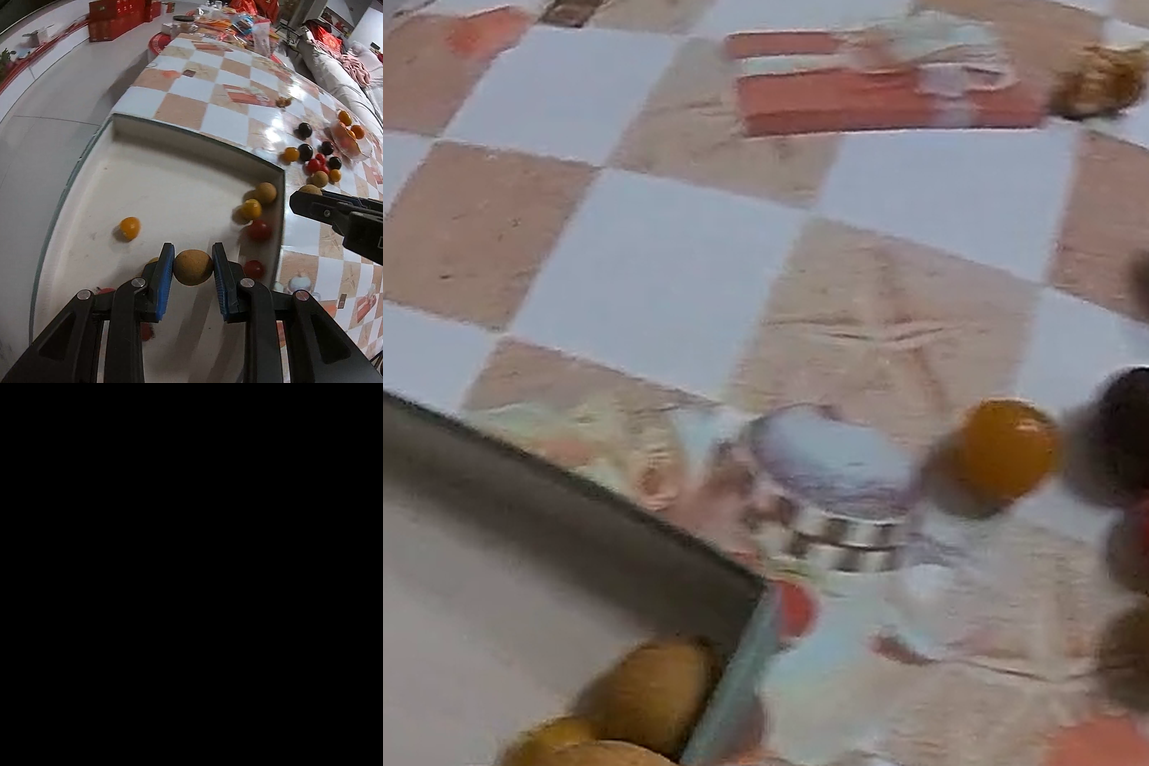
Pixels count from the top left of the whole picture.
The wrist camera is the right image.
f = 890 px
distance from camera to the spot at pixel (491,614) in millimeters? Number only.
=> 196
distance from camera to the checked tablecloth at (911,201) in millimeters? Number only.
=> 245
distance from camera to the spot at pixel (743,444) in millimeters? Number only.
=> 214
